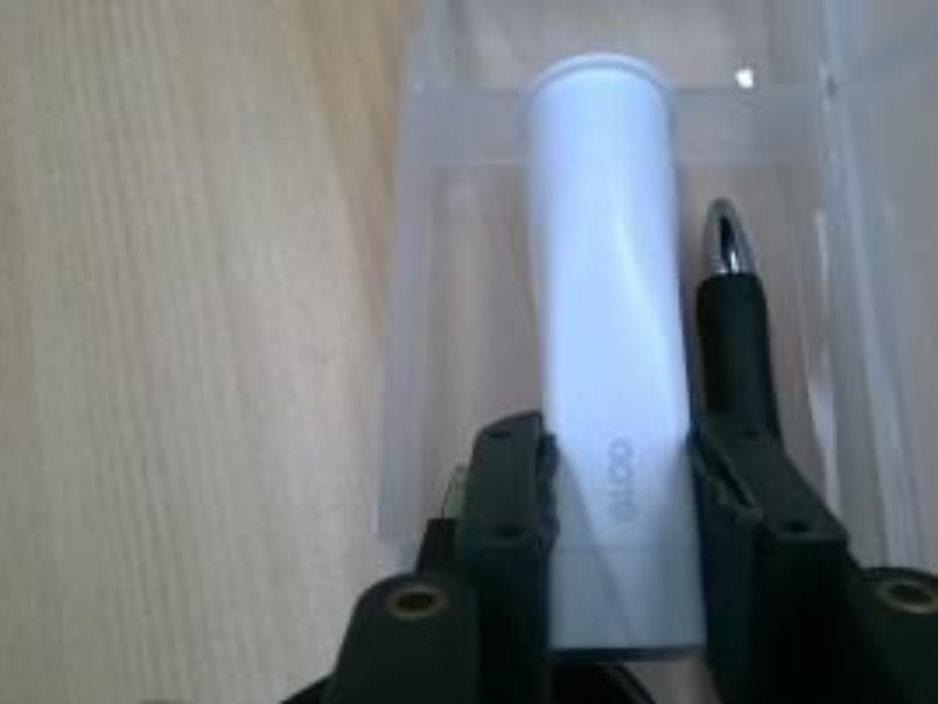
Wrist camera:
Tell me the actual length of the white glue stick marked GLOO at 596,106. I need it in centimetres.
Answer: 7.3 cm.
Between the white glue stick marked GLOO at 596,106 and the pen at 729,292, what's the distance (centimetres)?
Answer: About 4.4 cm apart.
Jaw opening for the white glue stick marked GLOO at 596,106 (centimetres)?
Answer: 1.7 cm or so.
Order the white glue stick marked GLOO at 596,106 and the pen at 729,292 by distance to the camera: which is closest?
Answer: Pretty sure it's the white glue stick marked GLOO.
